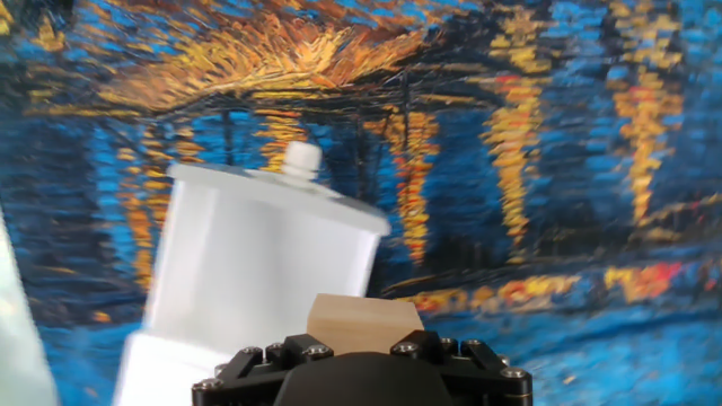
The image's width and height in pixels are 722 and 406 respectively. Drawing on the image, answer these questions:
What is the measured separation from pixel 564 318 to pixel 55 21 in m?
0.659

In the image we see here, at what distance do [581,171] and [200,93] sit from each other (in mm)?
433

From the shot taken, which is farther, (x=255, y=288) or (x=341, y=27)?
(x=341, y=27)

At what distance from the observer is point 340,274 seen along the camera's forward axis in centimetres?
47.6

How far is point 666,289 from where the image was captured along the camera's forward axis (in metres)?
0.587

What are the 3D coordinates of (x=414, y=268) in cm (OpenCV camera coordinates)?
(5.6, 6.7, 58.7)

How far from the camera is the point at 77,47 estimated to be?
560 millimetres

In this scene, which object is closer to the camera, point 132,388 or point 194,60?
point 132,388

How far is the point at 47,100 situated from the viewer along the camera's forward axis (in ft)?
1.865

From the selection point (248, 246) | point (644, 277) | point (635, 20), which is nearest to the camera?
point (248, 246)

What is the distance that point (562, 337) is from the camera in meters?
0.595

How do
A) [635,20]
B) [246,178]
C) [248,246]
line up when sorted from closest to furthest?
[246,178] < [248,246] < [635,20]

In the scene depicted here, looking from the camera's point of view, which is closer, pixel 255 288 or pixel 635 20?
pixel 255 288

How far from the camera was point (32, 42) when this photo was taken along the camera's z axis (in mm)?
559

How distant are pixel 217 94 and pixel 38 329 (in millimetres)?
351

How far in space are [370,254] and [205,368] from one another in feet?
0.507

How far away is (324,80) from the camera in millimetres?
562

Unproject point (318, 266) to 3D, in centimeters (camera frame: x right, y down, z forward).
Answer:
(-4.4, 5.3, 47.7)

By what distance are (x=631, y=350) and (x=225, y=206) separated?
486 mm

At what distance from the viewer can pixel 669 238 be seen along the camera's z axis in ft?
1.902

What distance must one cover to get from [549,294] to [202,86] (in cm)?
45.8

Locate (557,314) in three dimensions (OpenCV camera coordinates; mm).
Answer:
(222, 120, 592)

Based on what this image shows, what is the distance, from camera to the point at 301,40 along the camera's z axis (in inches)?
21.93
